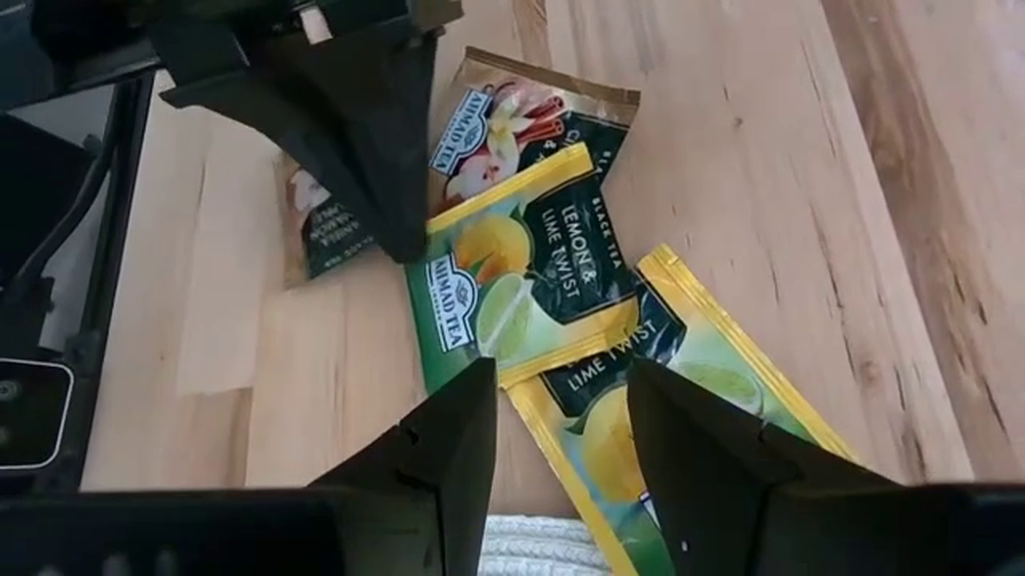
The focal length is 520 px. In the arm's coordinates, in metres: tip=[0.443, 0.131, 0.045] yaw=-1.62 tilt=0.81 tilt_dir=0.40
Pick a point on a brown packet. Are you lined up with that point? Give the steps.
Brown packet: pixel (513, 119)
Where the gripper would land, going straight down: (620, 399)
Offset right in the image ≈ -0.031 m
Offset up in the image ≈ 0.098 m
Image right, in the arm's axes = (cos(yaw), sin(yaw)) = (cos(-1.62), sin(-1.62)) = (-0.049, -0.999)
Image up, in the arm's axes = (-sin(yaw), cos(yaw)) = (0.999, -0.049)
Move = offset right × image right + offset up × image up = -0.031 × (-0.049, -0.999) + 0.098 × (0.999, -0.049) = (0.099, 0.026) m
Target = tip + move = (0.443, 0.131) + (0.099, 0.026) = (0.542, 0.157) m
Distance to move = √(0.099² + 0.026²) = 0.102 m
Lined up (within 0.02 m)? 0.102 ≥ 0.02, so no
